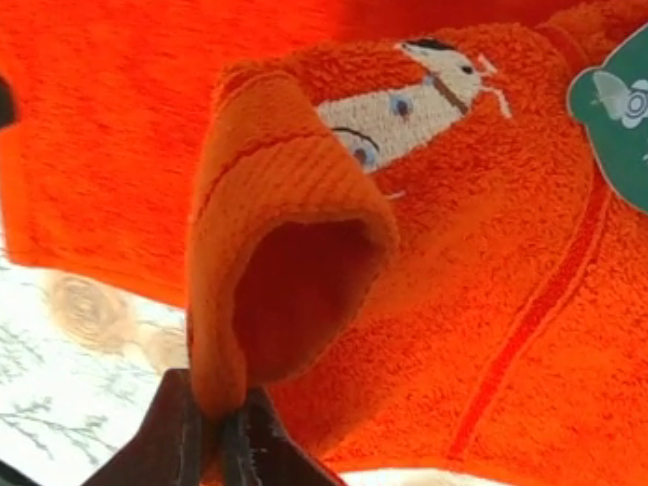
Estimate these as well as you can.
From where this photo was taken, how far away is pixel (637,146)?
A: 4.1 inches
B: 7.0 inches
B

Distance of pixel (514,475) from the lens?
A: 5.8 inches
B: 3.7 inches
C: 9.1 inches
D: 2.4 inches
C

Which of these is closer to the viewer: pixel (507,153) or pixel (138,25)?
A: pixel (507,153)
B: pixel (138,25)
A

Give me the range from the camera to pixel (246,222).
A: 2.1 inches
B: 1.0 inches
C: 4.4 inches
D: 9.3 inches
C

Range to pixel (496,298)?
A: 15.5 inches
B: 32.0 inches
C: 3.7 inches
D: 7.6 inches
D

